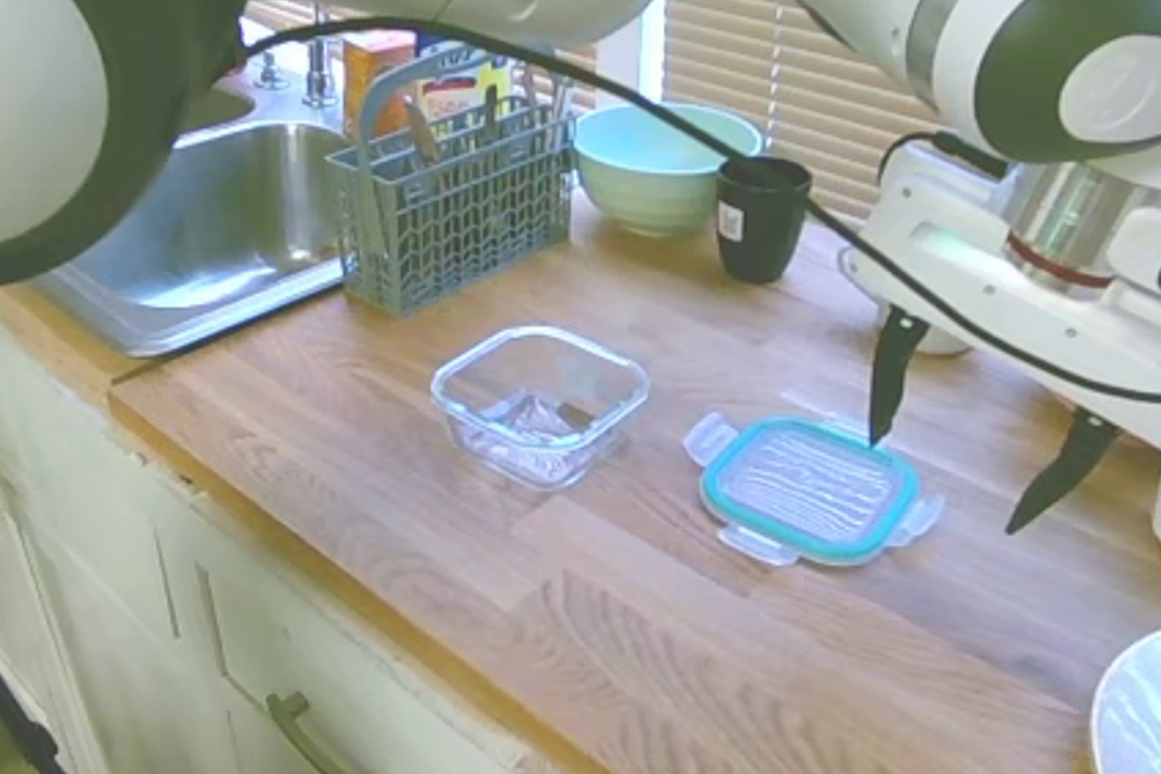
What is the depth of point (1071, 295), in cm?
52.9
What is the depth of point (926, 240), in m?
0.57
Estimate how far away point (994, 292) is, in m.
0.55
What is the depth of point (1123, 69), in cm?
40.1
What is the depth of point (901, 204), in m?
0.57
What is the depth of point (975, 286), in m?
0.56
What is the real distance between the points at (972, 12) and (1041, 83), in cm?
3.8
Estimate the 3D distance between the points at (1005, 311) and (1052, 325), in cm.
2.3
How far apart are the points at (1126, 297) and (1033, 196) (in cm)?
6.4
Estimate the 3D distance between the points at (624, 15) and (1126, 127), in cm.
22.1
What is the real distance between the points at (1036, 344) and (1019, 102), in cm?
18.3
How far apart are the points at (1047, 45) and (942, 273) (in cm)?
19.3
